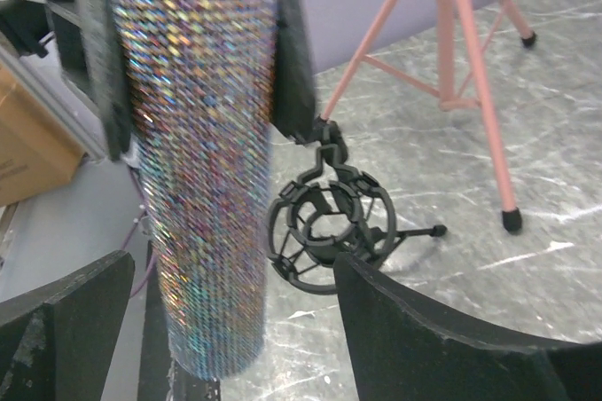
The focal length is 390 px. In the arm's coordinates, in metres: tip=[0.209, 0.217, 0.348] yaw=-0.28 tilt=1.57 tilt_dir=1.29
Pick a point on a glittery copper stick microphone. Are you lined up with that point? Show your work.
Glittery copper stick microphone: pixel (199, 42)
Going straight down, the gripper lands at: (231, 259)
Gap right in the picture ≈ 0.029 m (as if seen from straight overhead; perspective puts the point's pixel left of the landing spot)
Gap up in the picture ≈ -0.002 m
Picture right, in the arm's axes = (cos(yaw), sin(yaw)) = (cos(-0.28), sin(-0.28)) = (0.961, -0.276)
Picture up, in the arm's axes = (-sin(yaw), cos(yaw)) = (0.276, 0.961)
Move = gap right × picture right + gap up × picture up = 0.029 × (0.961, -0.276) + (-0.002) × (0.276, 0.961) = (0.027, -0.010) m
New position = tip + move = (0.209, 0.217) + (0.027, -0.010) = (0.236, 0.207) m
Distance to move = √(0.027² + (-0.010)²) = 0.029 m
Lined up (within 0.02 m)? 0.029 ≥ 0.02, so no
